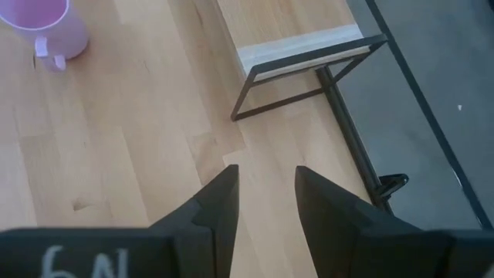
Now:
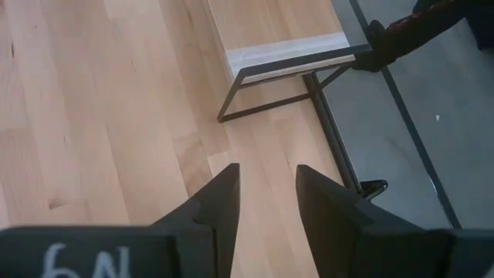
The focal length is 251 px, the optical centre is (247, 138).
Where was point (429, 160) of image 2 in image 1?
[452, 152]
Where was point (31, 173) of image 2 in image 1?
[56, 176]
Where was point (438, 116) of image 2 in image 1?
[460, 107]
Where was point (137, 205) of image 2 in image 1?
[155, 205]
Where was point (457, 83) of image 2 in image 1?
[480, 71]
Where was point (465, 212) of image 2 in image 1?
out of view
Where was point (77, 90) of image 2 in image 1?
[95, 95]
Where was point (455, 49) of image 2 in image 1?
[477, 34]
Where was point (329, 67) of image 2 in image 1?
[342, 60]
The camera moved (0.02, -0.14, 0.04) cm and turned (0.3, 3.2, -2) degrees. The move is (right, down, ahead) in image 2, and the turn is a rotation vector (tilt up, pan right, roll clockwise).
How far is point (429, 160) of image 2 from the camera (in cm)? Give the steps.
Match in image 1: (452, 152)
Lens distortion: small
Corrected for the turn = (452, 152) rotated by (-0.3, -3.2, 2) degrees = (429, 159)
Shift in y = 159 − 160 = -1 px, too small to triangulate
Depth ≈ 162.0 cm
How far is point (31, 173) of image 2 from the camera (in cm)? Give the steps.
Match in image 1: (56, 176)
Lens distortion: small
Corrected for the turn = (56, 176) rotated by (-0.3, -3.2, 2) degrees = (31, 172)
Shift in y = 172 − 173 = -1 px, too small to triangulate
Depth ≈ 34.9 cm
